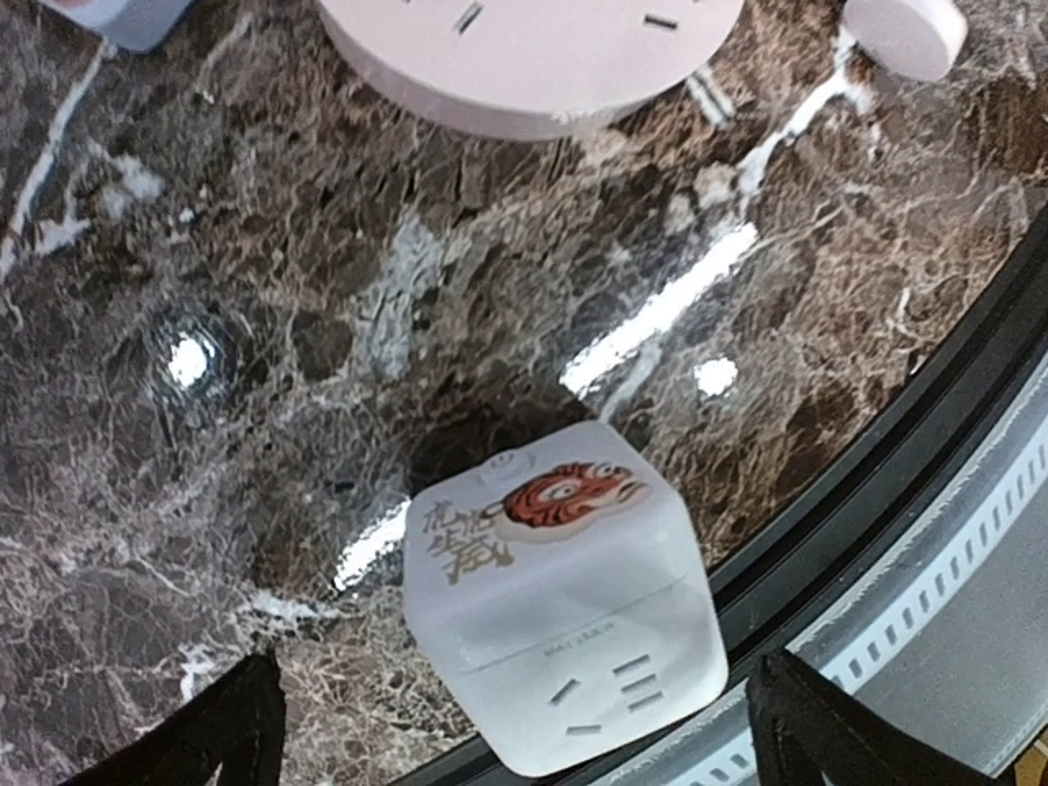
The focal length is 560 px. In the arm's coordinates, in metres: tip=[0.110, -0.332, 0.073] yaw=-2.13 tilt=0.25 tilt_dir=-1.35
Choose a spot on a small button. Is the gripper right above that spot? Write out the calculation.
Small button: pixel (503, 467)
Where the gripper would land: (519, 679)
Error right in the picture ≈ 0.004 m
Error up in the picture ≈ 0.027 m
Picture right, in the arm's axes = (cos(yaw), sin(yaw)) = (cos(-2.13), sin(-2.13)) = (-0.531, -0.848)
Picture up, in the arm's axes = (-sin(yaw), cos(yaw)) = (0.848, -0.531)
Move = error right × picture right + error up × picture up = 0.004 × (-0.531, -0.848) + 0.027 × (0.848, -0.531) = (0.021, -0.018) m
Target = tip + move = (0.110, -0.332) + (0.021, -0.018) = (0.131, -0.350) m
Distance to move = √(0.021² + (-0.018)²) = 0.028 m
Lined up (within 0.02 m)? 0.028 ≥ 0.02, so no
